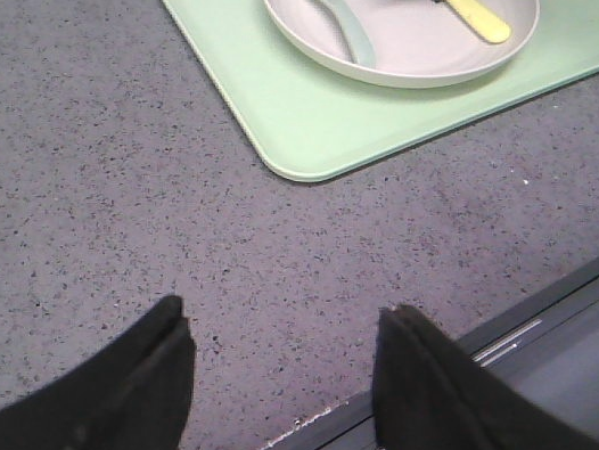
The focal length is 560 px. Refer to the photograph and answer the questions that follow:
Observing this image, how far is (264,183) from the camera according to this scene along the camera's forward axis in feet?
1.212

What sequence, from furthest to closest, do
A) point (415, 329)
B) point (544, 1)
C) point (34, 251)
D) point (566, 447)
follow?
1. point (544, 1)
2. point (34, 251)
3. point (415, 329)
4. point (566, 447)

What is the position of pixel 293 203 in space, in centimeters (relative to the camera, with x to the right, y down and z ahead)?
(-0.4, -1.4, 36.2)

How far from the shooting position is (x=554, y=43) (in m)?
0.463

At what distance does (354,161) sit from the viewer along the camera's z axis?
0.375m

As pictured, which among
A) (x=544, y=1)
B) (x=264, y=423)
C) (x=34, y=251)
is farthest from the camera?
(x=544, y=1)

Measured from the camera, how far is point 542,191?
38.0cm

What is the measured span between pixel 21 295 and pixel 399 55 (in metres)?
0.317

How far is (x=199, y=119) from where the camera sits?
39.7cm

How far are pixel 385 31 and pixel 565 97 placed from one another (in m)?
0.149

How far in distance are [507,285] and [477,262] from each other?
0.84 inches

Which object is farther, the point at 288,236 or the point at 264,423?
the point at 288,236

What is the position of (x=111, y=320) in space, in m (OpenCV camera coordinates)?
(-0.105, 0.053, 0.312)

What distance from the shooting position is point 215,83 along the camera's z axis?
1.322ft

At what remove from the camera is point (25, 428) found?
0.070 m

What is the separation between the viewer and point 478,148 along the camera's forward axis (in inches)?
15.67

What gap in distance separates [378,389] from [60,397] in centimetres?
6.8

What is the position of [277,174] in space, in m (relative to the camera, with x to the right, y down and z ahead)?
(-0.015, -0.034, 0.374)

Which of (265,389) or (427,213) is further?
(427,213)

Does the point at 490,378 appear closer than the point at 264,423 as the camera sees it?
Yes

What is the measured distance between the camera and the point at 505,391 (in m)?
0.085

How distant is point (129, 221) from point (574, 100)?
341 millimetres

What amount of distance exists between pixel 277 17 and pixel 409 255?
207 mm
